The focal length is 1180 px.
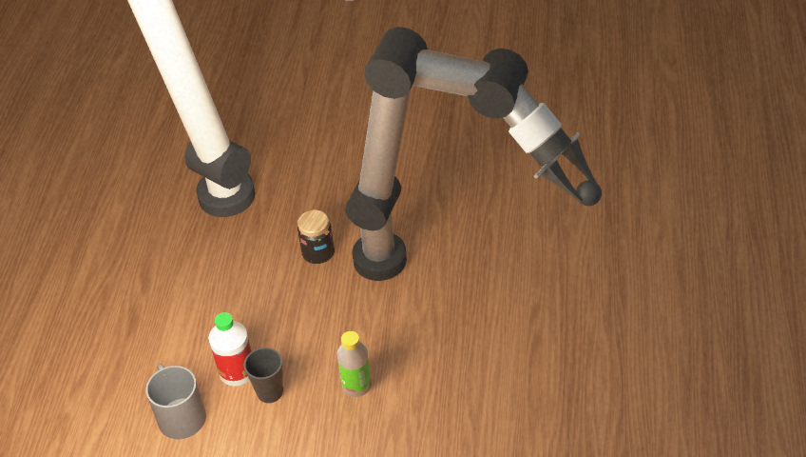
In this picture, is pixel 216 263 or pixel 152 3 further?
pixel 216 263

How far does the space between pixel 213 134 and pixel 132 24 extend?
0.734m

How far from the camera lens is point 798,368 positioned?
206.1cm

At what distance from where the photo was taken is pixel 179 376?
6.682ft

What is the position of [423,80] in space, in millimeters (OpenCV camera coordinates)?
(33, -236, 1883)

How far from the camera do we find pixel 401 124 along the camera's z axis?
197.5 cm

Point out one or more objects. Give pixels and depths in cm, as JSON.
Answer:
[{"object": "jar", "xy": [316, 237], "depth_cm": 222.9}]

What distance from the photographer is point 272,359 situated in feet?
6.757

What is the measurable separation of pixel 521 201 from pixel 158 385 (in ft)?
2.657

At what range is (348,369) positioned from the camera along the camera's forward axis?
2015 mm

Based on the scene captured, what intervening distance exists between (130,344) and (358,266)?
0.447 metres

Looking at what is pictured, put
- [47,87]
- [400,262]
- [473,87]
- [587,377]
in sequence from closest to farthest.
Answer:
[473,87], [587,377], [400,262], [47,87]

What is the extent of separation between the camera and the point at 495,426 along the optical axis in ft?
6.614

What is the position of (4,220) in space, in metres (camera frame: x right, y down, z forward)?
(-0.817, -0.017, 2.415)

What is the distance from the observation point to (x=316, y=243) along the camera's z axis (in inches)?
88.05

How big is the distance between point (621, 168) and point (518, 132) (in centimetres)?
56.2

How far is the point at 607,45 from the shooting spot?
2687 mm

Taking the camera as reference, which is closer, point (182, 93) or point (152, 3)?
point (152, 3)
